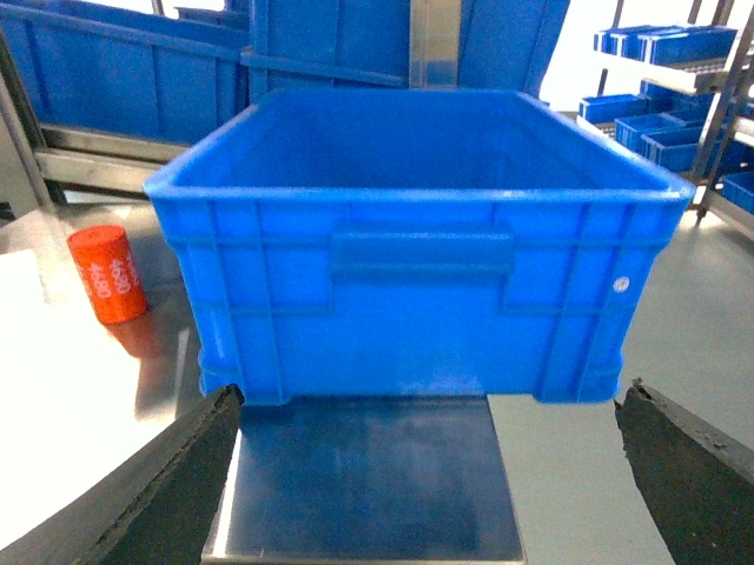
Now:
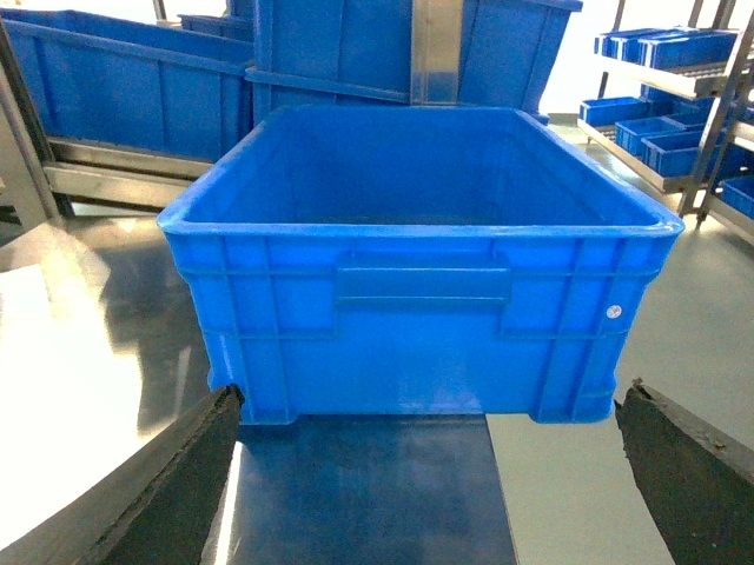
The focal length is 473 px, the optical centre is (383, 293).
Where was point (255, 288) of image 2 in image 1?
[246, 259]
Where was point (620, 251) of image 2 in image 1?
[627, 220]
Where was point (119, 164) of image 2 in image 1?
[113, 150]
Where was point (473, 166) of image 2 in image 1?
[473, 151]
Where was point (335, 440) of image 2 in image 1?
[331, 421]
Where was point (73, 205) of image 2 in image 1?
[66, 193]
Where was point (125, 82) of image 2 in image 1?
[119, 68]
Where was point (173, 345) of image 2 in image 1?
[165, 328]
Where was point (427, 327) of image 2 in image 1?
[426, 301]
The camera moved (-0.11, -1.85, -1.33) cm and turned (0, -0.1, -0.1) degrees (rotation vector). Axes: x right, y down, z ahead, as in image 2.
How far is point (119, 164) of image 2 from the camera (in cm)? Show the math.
In image 1: (113, 150)
Lens distortion: small
With the camera's turn undone = (113, 150) rotated by (0, 0.1, 0.1) degrees = (114, 150)
Shift in y = 150 − 164 = -14 px
Pixels from centre = 150 − 293 = -143 px
Depth = (focal length × move down − pixels from centre × move ahead) ÷ shift = (473 × (-1.85) − (-143) × (-1.33)) ÷ (-14) = (-875.05 − 190.19) ÷ (-14) = -1065.24 ÷ (-14) = 76.1 cm
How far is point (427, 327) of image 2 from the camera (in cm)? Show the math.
In image 1: (426, 301)
Lens distortion: small
With the camera's turn undone = (426, 301) rotated by (0, 0.1, 0.1) degrees = (427, 301)
Shift in y = 301 − 327 = -26 px
Pixels from centre = 301 − 293 = 8 px
Depth = (focal length × move down − pixels from centre × move ahead) ÷ shift = (473 × (-1.85) − 8 × (-1.33)) ÷ (-26) = (-875.05 − (-10.64)) ÷ (-26) = -864.41 ÷ (-26) = 33.2 cm
